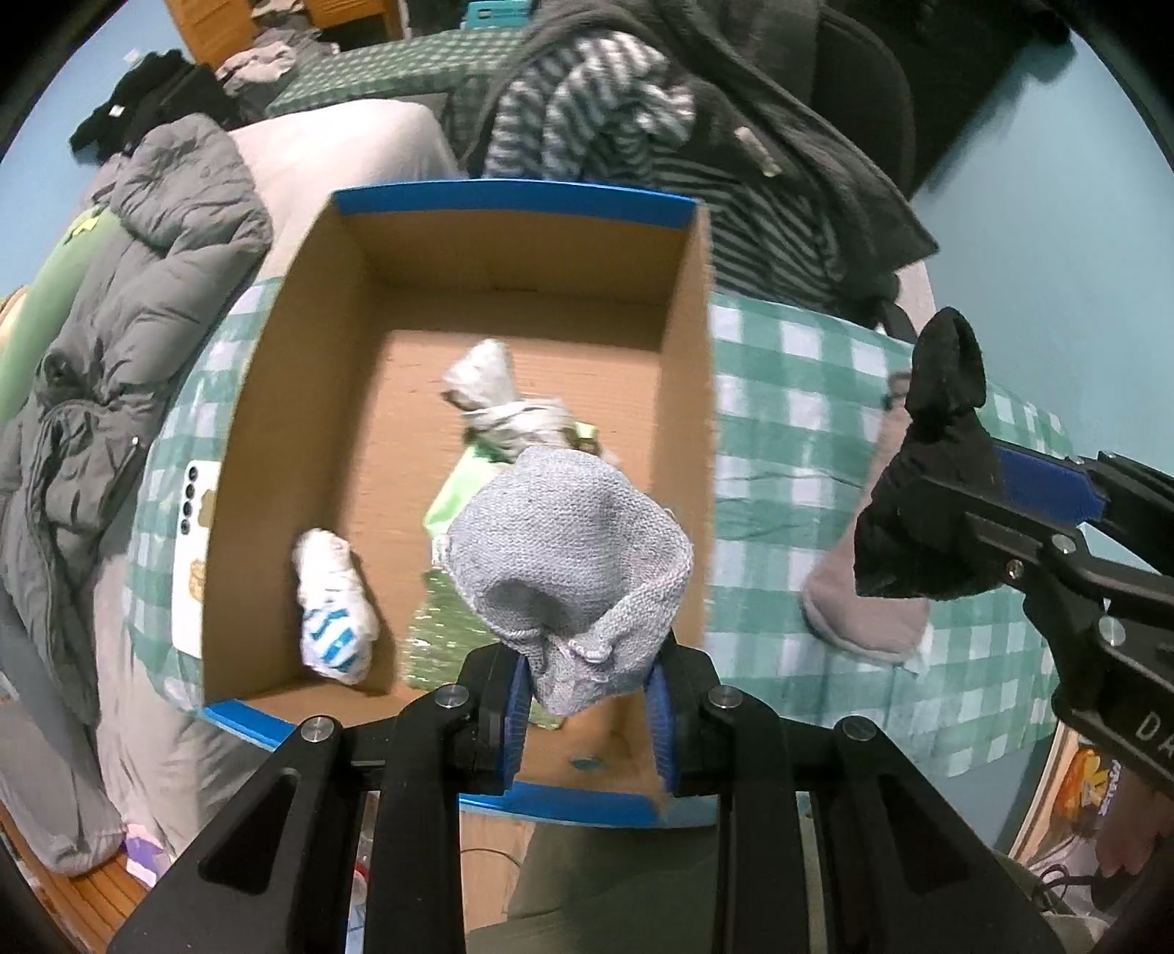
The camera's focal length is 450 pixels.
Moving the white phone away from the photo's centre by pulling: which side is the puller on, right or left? left
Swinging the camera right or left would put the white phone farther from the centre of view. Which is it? right
